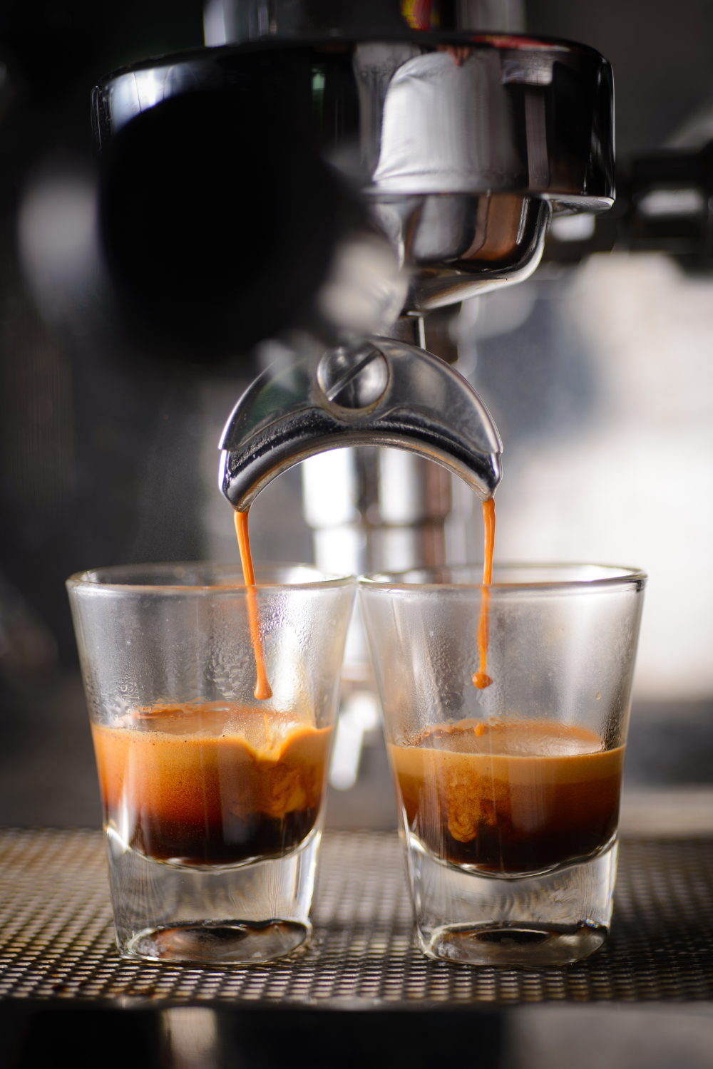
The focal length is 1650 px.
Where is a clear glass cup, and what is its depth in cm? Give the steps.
Position in the image: (212, 750)
Endpoints: (209, 566), (215, 961)
Apparent size = √((215 − 209)² + (961 − 566)²) = 395 px
Actual size ≈ 7.1 cm
Depth = focal length × actual size / apparent size = 1650 × 7.1 / 395 = 29.7 cm
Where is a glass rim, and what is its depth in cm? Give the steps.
Position in the image: (509, 587)
Endpoints: (357, 581), (648, 576)
Apparent size = √((648 − 357)² + (581 − 576)²) = 291 px
Actual size ≈ 5.2 cm
Depth = focal length × actual size / apparent size = 1650 × 5.2 / 291 = 29.5 cm
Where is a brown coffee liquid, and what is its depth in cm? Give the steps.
Position in the image: (212, 782)
Endpoints: (100, 780), (323, 784)
Apparent size = √((323 − 100)² + (784 − 780)²) = 223 px
Actual size ≈ 4.0 cm
Depth = focal length × actual size / apparent size = 1650 × 4.0 / 223 = 29.6 cm
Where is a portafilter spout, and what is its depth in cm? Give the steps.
Position in the image: (357, 416)
Endpoints: (227, 425), (485, 408)
Apparent size = √((485 − 227)² + (425 − 408)²) = 259 px
Actual size ≈ 4.4 cm
Depth = focal length × actual size / apparent size = 1650 × 4.4 / 259 = 28.0 cm
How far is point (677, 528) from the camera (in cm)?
38.1
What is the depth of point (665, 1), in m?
0.352
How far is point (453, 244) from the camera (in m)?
0.266
